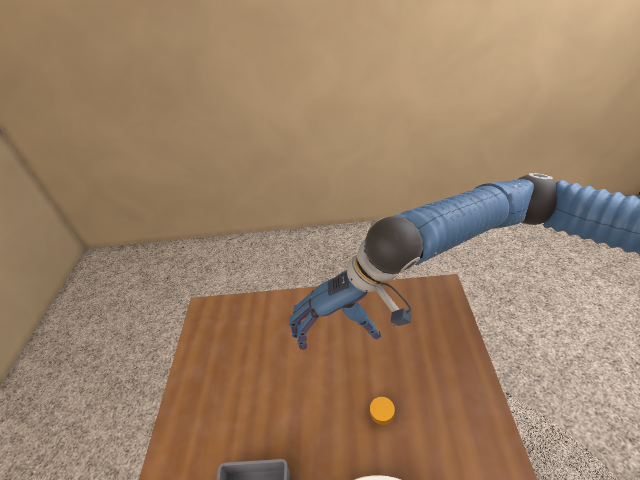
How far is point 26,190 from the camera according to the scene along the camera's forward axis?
2.099 metres

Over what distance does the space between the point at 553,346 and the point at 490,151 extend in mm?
1042

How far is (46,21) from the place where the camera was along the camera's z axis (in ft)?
5.415

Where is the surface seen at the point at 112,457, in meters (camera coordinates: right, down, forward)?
(-0.819, 0.858, 1.535)

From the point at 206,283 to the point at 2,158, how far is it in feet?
3.902

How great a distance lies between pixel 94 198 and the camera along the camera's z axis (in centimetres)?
226.5

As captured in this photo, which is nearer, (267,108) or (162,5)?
(162,5)

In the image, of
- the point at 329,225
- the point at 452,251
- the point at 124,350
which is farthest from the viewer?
the point at 329,225

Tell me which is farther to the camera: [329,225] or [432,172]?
[329,225]

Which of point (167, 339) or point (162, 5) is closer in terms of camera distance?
point (162, 5)

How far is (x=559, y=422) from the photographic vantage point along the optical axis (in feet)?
4.761

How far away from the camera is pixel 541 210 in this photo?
2.737ft

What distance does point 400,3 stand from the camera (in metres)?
1.636

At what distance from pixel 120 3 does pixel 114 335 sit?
5.015 feet

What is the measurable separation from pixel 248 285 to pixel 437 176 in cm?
122.9

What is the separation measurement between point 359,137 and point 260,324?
135.6 cm

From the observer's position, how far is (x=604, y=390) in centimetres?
151.8

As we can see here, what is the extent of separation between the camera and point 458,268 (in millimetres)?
2061

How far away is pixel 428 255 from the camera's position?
59.7 centimetres

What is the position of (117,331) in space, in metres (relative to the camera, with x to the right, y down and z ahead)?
(-1.040, 0.470, 1.999)

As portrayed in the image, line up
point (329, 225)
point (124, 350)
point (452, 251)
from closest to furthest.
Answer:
point (124, 350) < point (452, 251) < point (329, 225)

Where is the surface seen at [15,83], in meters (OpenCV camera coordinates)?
(-1.424, -0.732, 1.819)

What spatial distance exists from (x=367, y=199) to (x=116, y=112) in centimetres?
140.2
